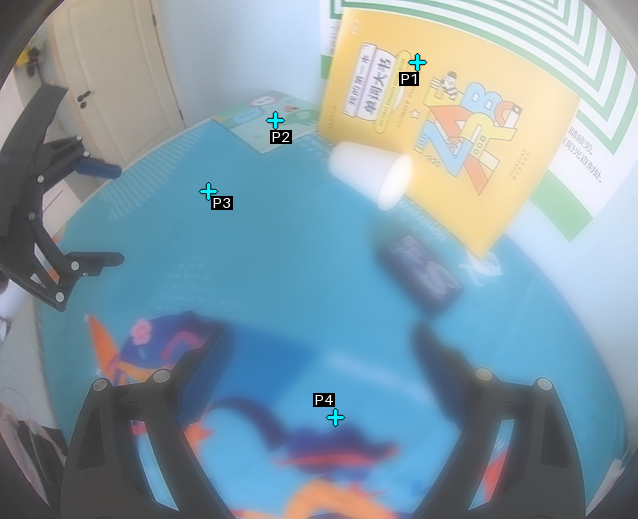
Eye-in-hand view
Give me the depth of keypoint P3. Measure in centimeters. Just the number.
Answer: 31.9
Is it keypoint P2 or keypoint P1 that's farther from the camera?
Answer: keypoint P2
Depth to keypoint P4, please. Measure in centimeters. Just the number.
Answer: 17.9
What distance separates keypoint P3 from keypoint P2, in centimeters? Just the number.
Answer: 21.4
